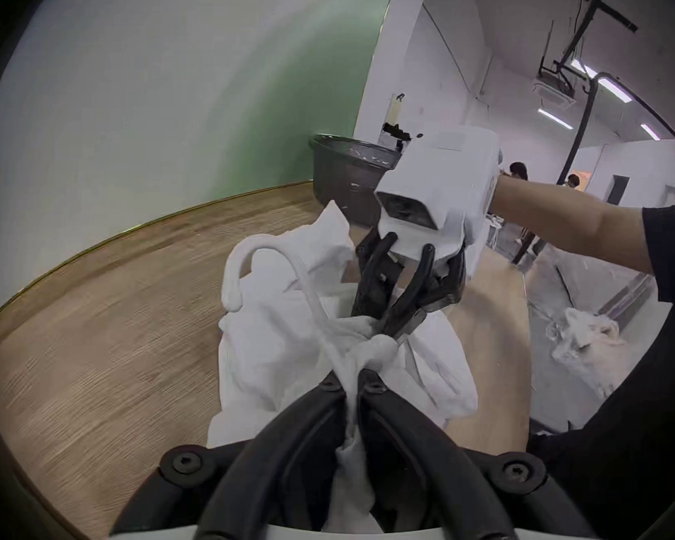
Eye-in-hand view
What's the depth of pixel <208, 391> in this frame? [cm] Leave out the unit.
18.7

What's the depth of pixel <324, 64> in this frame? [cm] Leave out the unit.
46.3

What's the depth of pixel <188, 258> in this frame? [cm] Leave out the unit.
32.0

